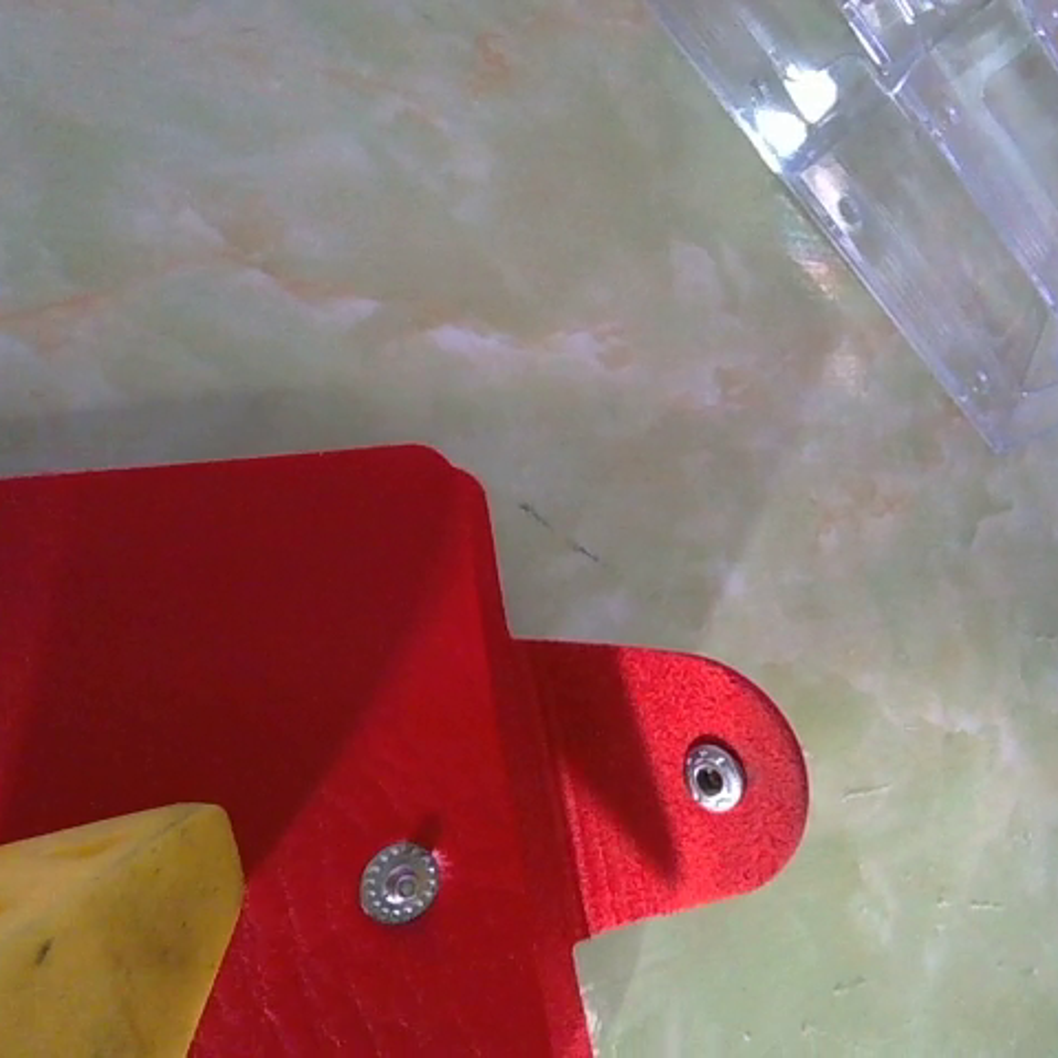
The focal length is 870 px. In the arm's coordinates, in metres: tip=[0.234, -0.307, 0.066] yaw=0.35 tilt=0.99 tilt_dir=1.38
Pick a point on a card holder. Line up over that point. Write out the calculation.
Card holder: at (214, 640)
Going straight down, the gripper lands at: (541, 794)
Offset right in the image ≈ -0.042 m
Offset up in the image ≈ 0.016 m
Image right, in the arm's axes = (cos(yaw), sin(yaw)) = (cos(0.35), sin(0.35)) = (0.939, 0.343)
Image up, in the arm's axes = (-sin(yaw), cos(yaw)) = (-0.343, 0.939)
Move = offset right * image right + offset up * image up = -0.042 * (0.939, 0.343) + 0.016 * (-0.343, 0.939) = (-0.045, 0.001) m
Goal = tip + move = (0.234, -0.307) + (-0.045, 0.001) = (0.189, -0.306) m
Distance to move = sqrt((-0.045)^2 + 0.001^2) = 0.045 m
Lined up before moving (within 0.02 m)? 0.045 >= 0.02, so no
